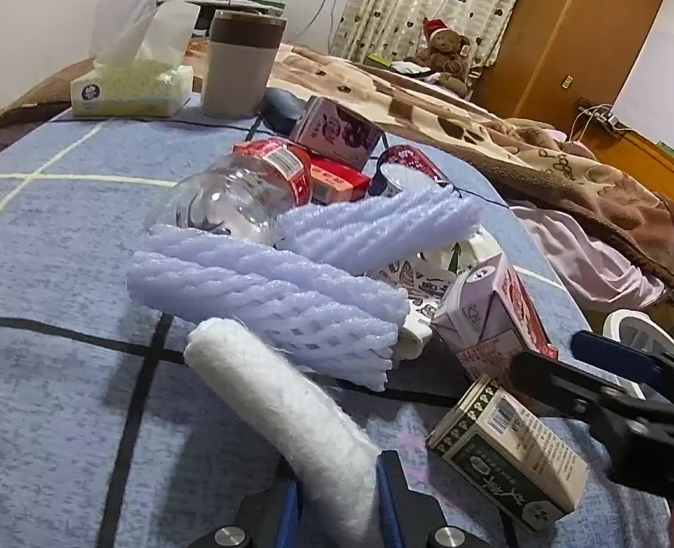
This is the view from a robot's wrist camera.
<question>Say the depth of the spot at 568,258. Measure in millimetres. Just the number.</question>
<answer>686</answer>
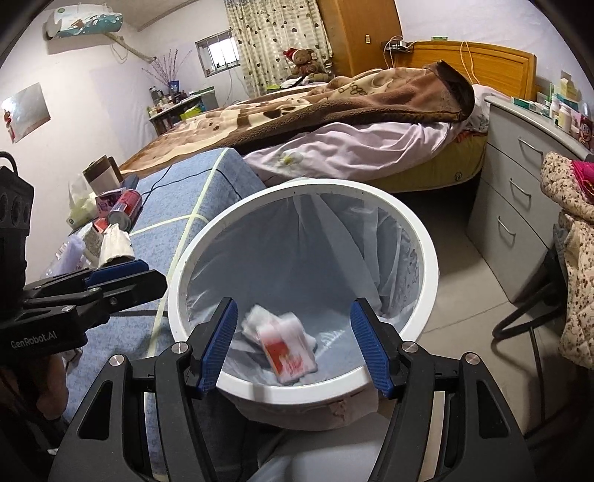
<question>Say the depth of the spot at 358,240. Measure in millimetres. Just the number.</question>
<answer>278</answer>
